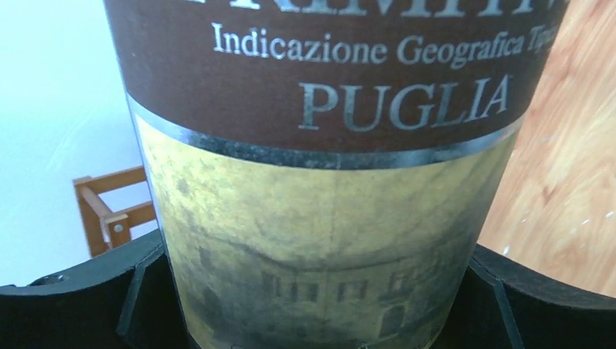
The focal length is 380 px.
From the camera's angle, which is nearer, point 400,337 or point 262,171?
point 262,171

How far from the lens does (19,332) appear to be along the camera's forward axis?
5.3 centimetres

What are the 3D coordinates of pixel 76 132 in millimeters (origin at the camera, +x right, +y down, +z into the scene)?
(-343, -62, 568)

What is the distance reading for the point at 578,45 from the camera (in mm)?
458

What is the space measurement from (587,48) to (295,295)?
545 millimetres

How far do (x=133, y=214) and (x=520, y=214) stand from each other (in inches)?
16.15

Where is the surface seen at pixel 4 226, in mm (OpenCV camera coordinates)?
(-430, 74, 548)

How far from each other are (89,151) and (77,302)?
603 mm

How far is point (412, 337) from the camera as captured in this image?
0.080m

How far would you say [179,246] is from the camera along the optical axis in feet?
0.241

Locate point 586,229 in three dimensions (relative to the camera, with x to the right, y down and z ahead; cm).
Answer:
(27.5, 5.4, 36.6)

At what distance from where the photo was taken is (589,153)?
396mm

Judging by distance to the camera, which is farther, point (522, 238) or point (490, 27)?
point (522, 238)

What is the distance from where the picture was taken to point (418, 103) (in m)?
0.049

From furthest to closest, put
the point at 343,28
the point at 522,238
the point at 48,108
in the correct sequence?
1. the point at 48,108
2. the point at 522,238
3. the point at 343,28

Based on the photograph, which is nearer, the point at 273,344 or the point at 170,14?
the point at 170,14

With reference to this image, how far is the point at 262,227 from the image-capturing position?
5.9 cm

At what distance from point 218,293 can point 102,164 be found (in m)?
0.617

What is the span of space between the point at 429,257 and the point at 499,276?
0.029 metres

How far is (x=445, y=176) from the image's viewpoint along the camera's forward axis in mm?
56

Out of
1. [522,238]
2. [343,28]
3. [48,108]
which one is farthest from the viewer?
[48,108]

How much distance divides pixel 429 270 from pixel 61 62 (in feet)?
1.995

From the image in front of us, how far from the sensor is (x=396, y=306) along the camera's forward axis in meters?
0.070
